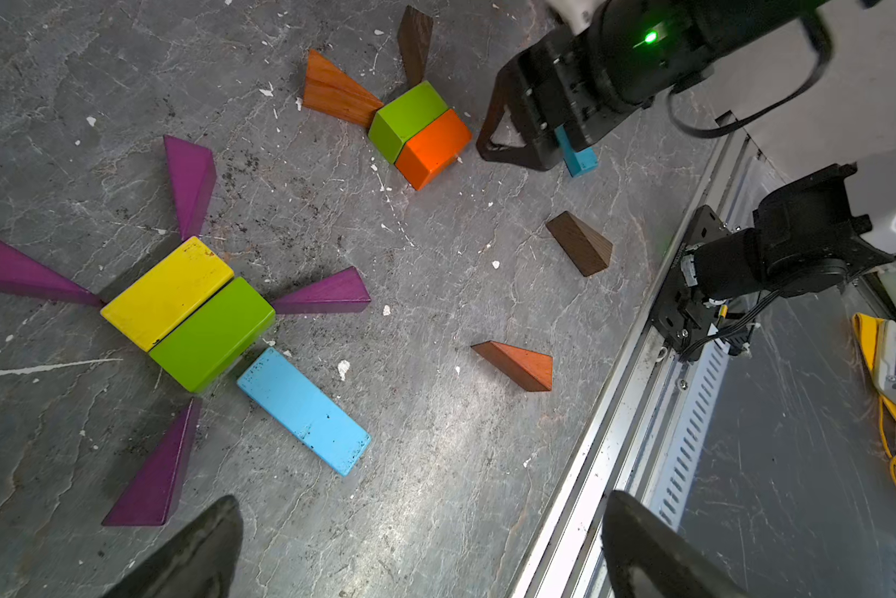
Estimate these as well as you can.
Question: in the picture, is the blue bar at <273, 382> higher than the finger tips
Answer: Yes.

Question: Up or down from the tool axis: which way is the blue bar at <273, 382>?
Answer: Shift down.

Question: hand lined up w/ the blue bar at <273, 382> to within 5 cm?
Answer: no

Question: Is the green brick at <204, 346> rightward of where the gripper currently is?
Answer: no

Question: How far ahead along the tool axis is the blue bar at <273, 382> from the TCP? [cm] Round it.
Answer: Approximately 12 cm.

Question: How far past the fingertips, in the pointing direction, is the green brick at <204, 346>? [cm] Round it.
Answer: That'd be 11 cm.

